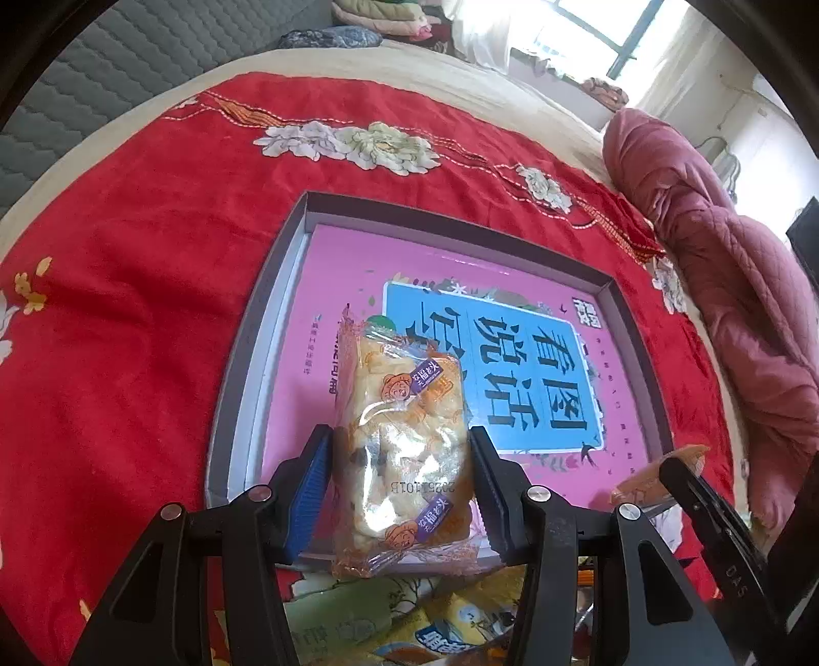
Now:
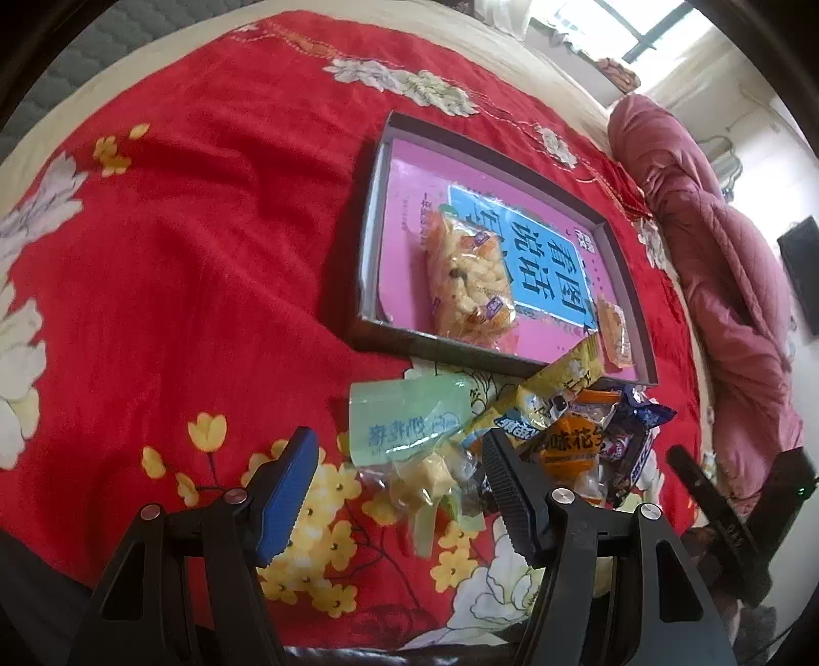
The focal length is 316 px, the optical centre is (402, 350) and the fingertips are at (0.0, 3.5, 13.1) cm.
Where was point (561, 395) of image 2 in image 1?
[509, 612]
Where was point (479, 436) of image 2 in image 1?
[395, 649]
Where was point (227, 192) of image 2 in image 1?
[119, 337]
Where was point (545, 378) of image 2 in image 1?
[488, 592]
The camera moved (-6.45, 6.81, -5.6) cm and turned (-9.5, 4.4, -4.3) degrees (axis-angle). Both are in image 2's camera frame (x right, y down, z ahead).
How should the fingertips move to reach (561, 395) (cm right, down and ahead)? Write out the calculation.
Match in image 1: (509, 612)
Lens distortion: too large to triangulate
Estimated depth ≈ 16.7 cm
Right of the camera ≈ 9.2 cm
Down from the camera ≈ 2.6 cm
Offset = (right, down, depth) − fingertips = (9.2, 2.6, 16.7) − (0.0, 3.5, 13.1) = (9.2, -0.9, 3.6) cm
If I closed now, would that point be between the fingertips? no
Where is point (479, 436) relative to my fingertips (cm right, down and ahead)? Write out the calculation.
Match in image 1: (395, 649)
Lens distortion: too large to triangulate
Estimated depth ≈ 17.2 cm
Right of the camera ≈ 4.4 cm
Down from the camera ≈ 4.9 cm
Offset = (right, down, depth) − fingertips = (4.4, 4.9, 17.2) − (0.0, 3.5, 13.1) = (4.4, 1.4, 4.1) cm
If I closed now, would that point be between the fingertips? no
